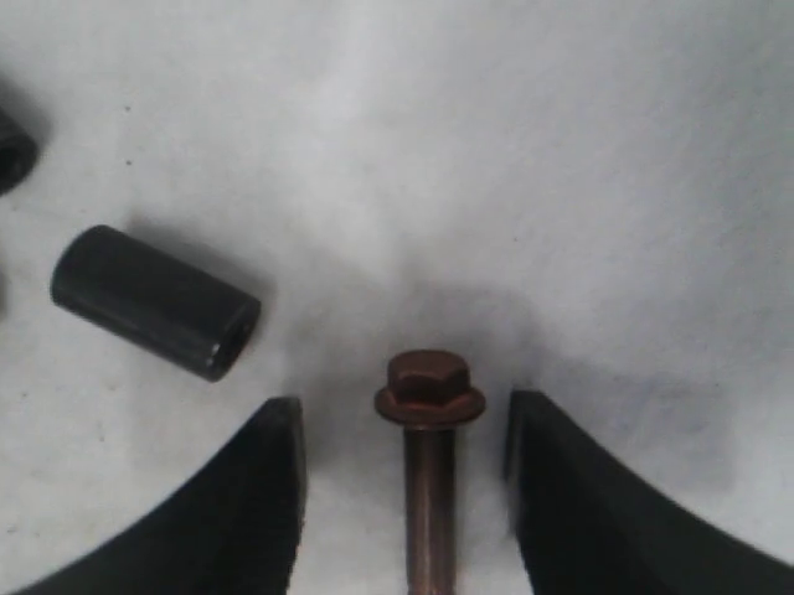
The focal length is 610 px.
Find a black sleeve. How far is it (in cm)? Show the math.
Location: (155, 301)
Opposite edges: (64, 255), (244, 345)
Size in pixels = sqrt((244 - 64)**2 + (345 - 255)**2) = 201 px
Physical size ~ 3.6 cm
Distance = focal length * physical size / size in pixels = 610 * 3.6 / 201 = 10.9 cm
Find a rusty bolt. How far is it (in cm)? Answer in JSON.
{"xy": [429, 496], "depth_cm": 11.6}
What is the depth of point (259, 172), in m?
0.123
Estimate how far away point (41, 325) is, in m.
0.128
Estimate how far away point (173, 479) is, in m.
0.130
